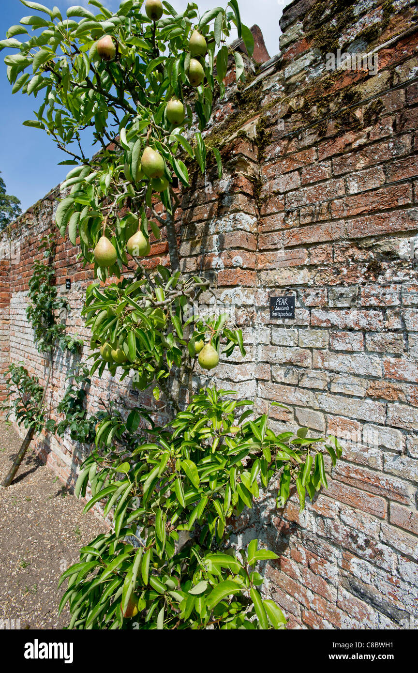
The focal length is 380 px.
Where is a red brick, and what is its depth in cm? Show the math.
Pixel: (373, 200)
Endpoints: (331, 210), (411, 191)
Size in the image = sqrt((411 - 331)**2 + (210 - 191)**2) = 82 px
Real size ~ 18.8 cm
Distance = focal length * real size / size in the image = 380 * 18.8 / 82 = 87.1 cm
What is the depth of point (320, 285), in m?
0.970
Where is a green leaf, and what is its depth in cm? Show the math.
Pixel: (131, 579)
Endpoints: (122, 610), (141, 547)
Size in the image = sqrt((141 - 122)**2 + (610 - 547)**2) = 66 px
Real size ~ 13.6 cm
Distance = focal length * real size / size in the image = 380 * 13.6 / 66 = 78.3 cm
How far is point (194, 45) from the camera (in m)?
0.858
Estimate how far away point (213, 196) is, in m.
1.146
